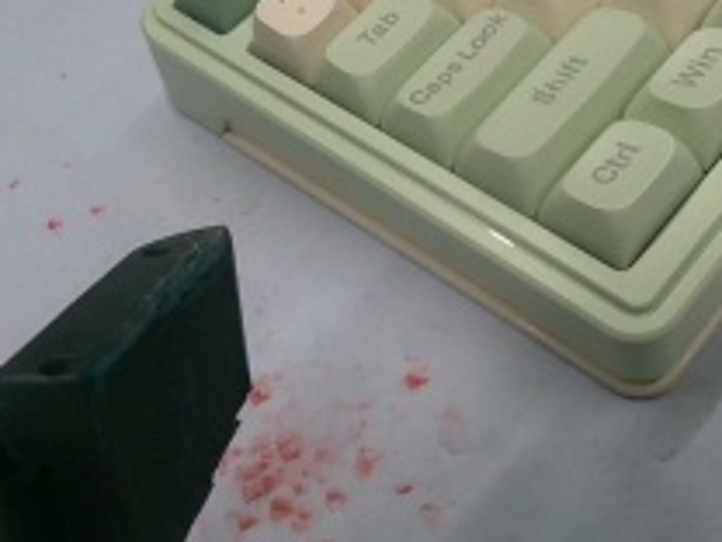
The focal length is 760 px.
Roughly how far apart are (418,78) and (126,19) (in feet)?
0.44

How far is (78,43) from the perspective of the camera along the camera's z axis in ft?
0.80

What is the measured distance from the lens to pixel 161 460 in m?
0.08

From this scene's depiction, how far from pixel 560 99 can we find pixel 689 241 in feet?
0.11

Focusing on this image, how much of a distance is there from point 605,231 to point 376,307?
55 millimetres

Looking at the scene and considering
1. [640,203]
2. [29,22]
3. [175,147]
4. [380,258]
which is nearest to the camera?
[640,203]

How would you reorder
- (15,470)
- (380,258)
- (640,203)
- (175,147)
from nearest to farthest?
(15,470) < (640,203) < (380,258) < (175,147)

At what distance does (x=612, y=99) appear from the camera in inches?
4.97

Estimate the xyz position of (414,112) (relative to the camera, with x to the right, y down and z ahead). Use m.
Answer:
(0.010, -0.028, 0.136)

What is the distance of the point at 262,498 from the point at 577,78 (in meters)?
0.09

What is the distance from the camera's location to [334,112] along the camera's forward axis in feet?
0.49

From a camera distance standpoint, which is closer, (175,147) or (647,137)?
(647,137)

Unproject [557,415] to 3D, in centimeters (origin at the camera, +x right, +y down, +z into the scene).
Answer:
(3.5, 2.5, 12.8)

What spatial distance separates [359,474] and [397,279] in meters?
0.04

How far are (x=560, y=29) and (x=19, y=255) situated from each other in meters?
0.14

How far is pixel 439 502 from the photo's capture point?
128mm

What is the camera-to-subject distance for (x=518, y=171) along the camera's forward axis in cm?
12.3

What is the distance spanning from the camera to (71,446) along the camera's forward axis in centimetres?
7.5

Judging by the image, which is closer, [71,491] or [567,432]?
[71,491]

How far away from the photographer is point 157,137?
0.21 metres

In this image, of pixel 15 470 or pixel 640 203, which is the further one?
pixel 640 203

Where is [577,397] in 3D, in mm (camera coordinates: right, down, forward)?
(38, 22, 129)

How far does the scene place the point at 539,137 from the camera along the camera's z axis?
0.12 meters
